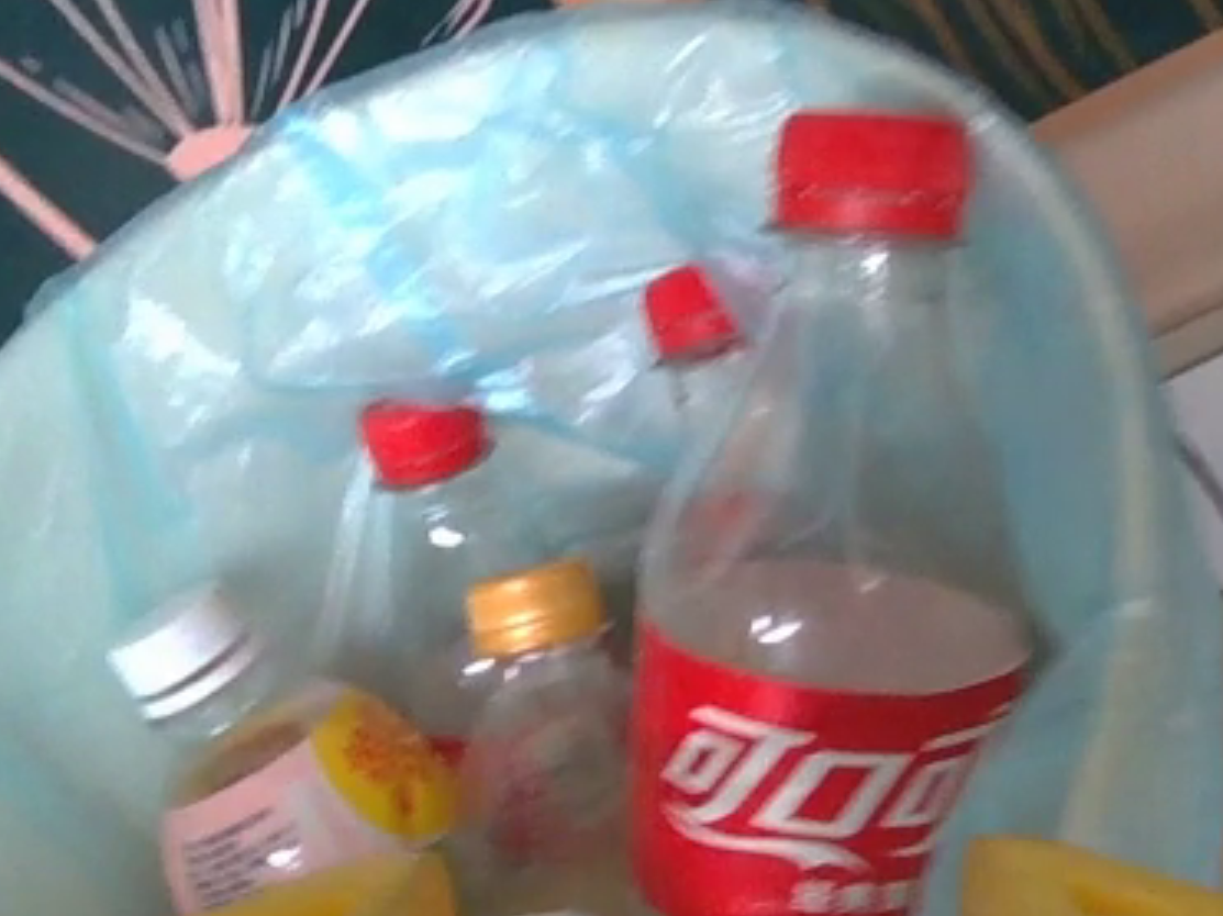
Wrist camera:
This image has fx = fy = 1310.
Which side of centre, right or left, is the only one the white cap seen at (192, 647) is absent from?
right
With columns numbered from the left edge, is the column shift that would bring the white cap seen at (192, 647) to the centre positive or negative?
positive
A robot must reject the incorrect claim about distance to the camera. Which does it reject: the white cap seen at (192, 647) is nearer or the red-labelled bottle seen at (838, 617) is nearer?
the white cap is nearer
